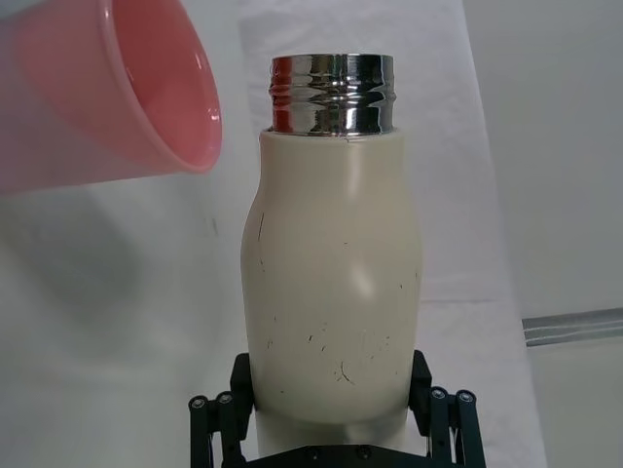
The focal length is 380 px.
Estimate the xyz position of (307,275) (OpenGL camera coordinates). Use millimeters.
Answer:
(-3, -11, -116)

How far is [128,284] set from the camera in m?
0.20

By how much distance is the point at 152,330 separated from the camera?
0.21 m

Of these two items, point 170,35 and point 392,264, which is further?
point 170,35

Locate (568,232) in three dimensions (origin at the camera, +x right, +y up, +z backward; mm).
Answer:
(444, 13, -667)

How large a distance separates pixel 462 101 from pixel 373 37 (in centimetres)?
14.9

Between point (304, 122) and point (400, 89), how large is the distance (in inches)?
17.62

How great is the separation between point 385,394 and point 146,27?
158mm

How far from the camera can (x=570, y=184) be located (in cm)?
66.3

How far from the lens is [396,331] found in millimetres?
130

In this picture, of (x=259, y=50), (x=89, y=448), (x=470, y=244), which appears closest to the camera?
(x=89, y=448)

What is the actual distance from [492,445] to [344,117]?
0.53 metres

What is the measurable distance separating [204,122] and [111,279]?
9.4cm

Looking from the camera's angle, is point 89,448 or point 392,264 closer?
point 392,264

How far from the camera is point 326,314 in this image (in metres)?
0.12

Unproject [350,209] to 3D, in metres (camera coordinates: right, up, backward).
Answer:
(0.010, 0.009, -0.113)

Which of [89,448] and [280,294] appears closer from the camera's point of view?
[280,294]

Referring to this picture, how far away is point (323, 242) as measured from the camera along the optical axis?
0.374ft

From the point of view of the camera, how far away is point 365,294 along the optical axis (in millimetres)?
118

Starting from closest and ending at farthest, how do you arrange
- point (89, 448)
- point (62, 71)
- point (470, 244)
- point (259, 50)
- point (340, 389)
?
point (62, 71) → point (340, 389) → point (89, 448) → point (470, 244) → point (259, 50)

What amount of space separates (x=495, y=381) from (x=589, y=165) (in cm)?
42.9

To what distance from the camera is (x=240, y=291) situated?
13.63 inches

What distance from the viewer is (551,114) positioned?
0.66 meters
